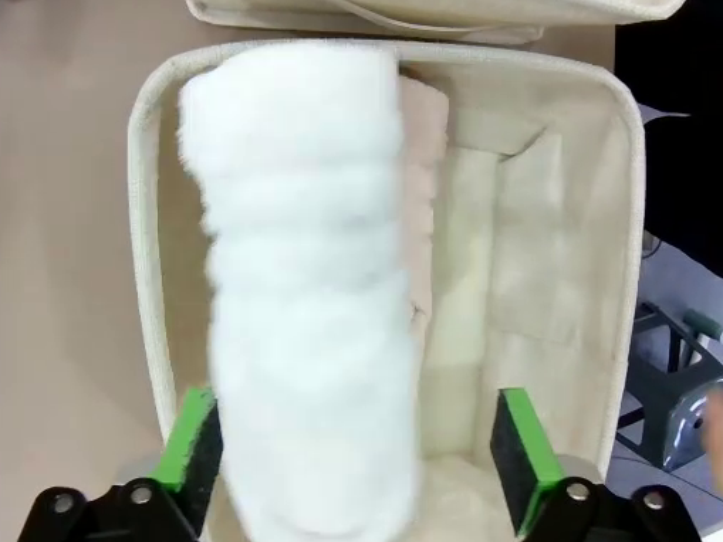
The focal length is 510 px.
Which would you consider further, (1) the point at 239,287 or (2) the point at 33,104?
(2) the point at 33,104

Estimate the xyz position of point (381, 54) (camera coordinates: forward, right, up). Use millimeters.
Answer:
(163, 7, 73)

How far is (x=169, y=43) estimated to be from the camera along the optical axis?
26.5 centimetres

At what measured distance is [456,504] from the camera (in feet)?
1.020

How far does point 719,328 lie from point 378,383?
1.551 meters

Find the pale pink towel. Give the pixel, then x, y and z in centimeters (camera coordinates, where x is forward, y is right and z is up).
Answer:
[425, 128], at (22.5, 2.9, 6.4)

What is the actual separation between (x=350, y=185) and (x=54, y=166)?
215mm

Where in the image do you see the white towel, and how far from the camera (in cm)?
(310, 328), 17.1 cm

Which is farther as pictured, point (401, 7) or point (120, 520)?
point (401, 7)

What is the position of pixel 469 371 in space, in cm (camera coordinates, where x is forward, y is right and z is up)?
(35.3, 7.6, -7.0)

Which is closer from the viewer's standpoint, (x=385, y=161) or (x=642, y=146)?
(x=385, y=161)

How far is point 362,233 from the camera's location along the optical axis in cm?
16.8

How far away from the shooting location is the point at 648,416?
1105 millimetres

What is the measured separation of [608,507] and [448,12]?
204mm

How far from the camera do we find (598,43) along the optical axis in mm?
313

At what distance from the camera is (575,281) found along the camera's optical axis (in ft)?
0.913

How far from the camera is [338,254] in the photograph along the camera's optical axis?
0.168 meters

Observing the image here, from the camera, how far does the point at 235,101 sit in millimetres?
151

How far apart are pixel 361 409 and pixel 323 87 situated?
11.0cm
